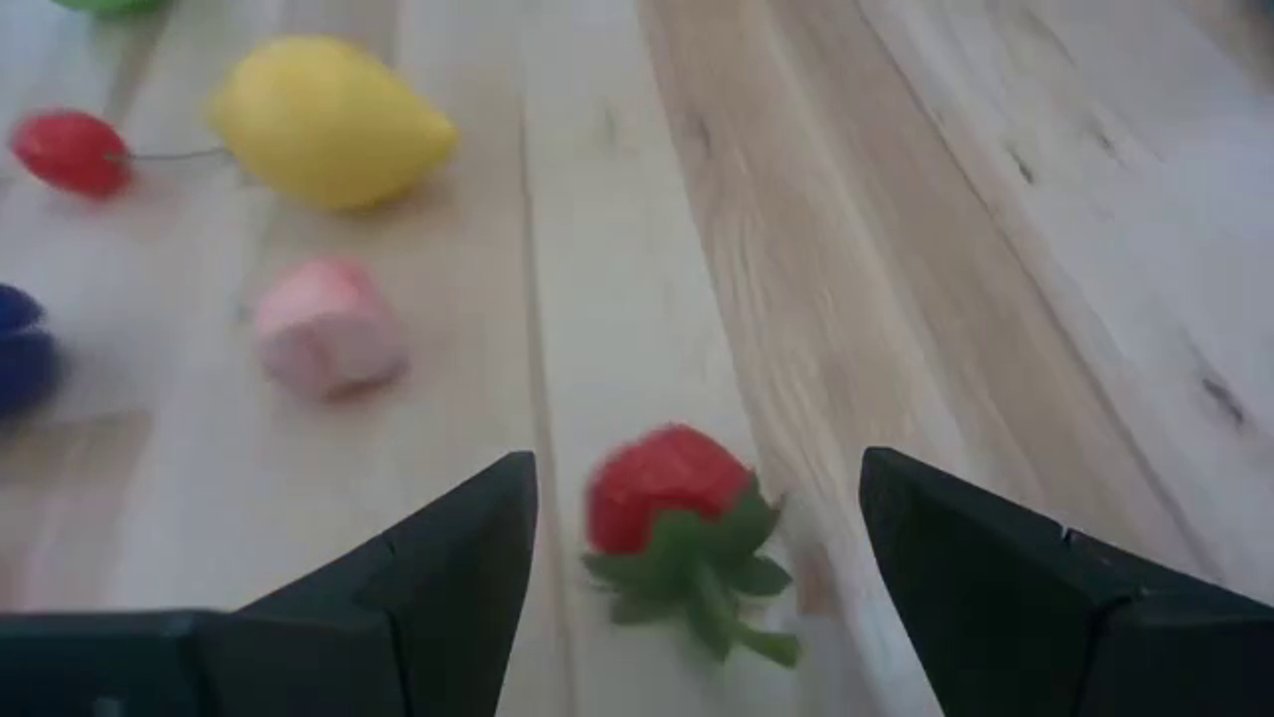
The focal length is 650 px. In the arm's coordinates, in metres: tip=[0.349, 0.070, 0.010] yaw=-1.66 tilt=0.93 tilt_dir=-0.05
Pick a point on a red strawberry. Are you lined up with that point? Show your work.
Red strawberry: at (673, 494)
Where the gripper would land, going straight down: (703, 472)
Offset right in the picture ≈ -0.006 m
Offset up in the picture ≈ -0.006 m
Picture right, in the arm's axes = (cos(yaw), sin(yaw)) = (cos(-1.66), sin(-1.66)) = (-0.089, -0.996)
Picture up, in the arm's axes = (-sin(yaw), cos(yaw)) = (0.996, -0.089)
Move = offset right × picture right + offset up × picture up = -0.006 × (-0.089, -0.996) + (-0.006) × (0.996, -0.089) = (-0.005, 0.007) m
Goal = tip + move = (0.349, 0.070) + (-0.005, 0.007) = (0.344, 0.077) m
Distance to move = √((-0.005)² + 0.007²) = 0.009 m
Lined up (within 0.02 m)? 0.009 < 0.02, so yes
